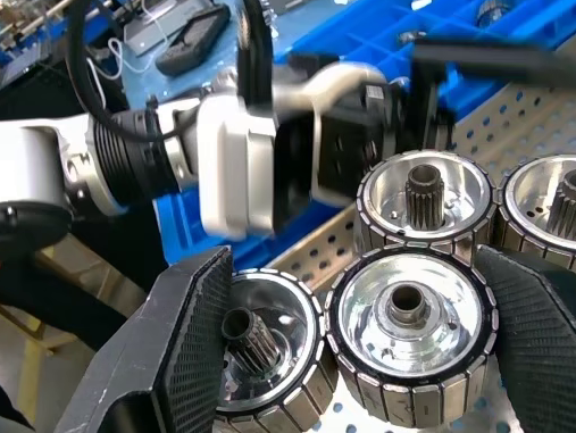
**Question:** What depth does the camera see the spot at <317, 47> at?
(a) 85.1 centimeters
(b) 310.1 centimeters
(c) 162.4 centimeters
(d) 44.6 centimeters
**Answer:** (d)

**Question:** Next: the spot at <453, 280> or the spot at <159, 350>, which is closer to the camera?
(a) the spot at <159, 350>
(b) the spot at <453, 280>
**Answer:** (a)

**Question:** Determine whether the spot at <145, 333> is positioned farther from the camera than the spot at <6, 244>.
(a) Yes
(b) No
**Answer:** (b)

**Question:** Which object, the spot at <269, 206> or the spot at <168, 274>, has more distance to the camera?
(a) the spot at <269, 206>
(b) the spot at <168, 274>
**Answer:** (a)

**Question:** how far is the spot at <159, 350> from the spot at <145, 333> in real life
(in centimeters)
**Answer:** 0.5 centimeters

